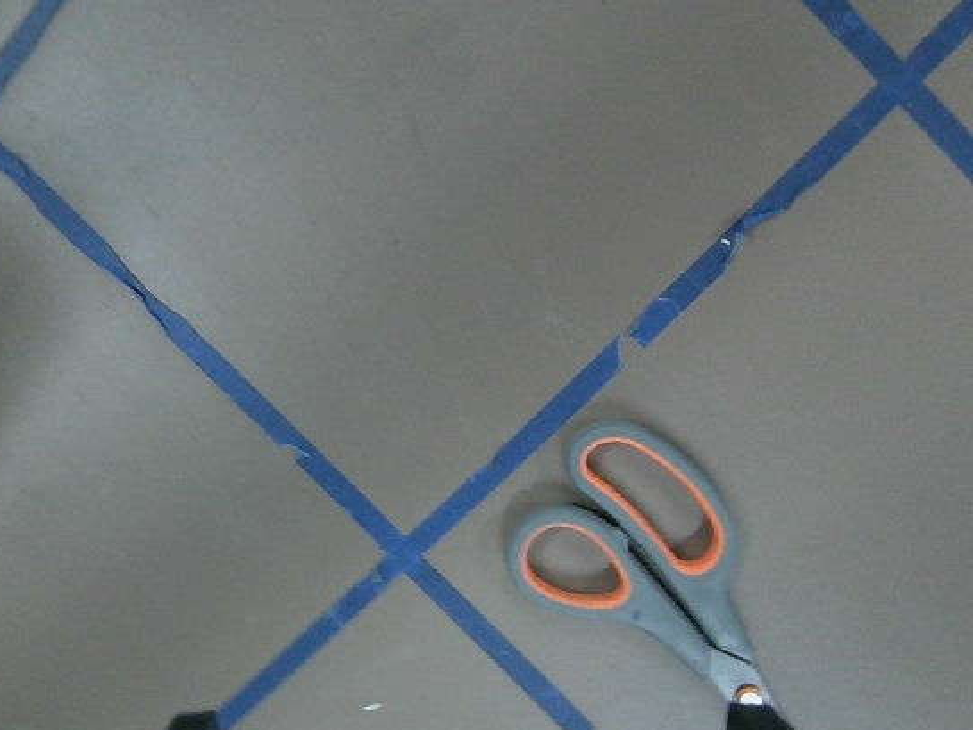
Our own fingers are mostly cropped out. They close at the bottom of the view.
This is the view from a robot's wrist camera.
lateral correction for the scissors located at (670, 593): Right
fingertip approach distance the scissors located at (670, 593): 15.7 centimetres
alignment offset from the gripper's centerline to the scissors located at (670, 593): Right: 8.9 centimetres; down: 2.3 centimetres
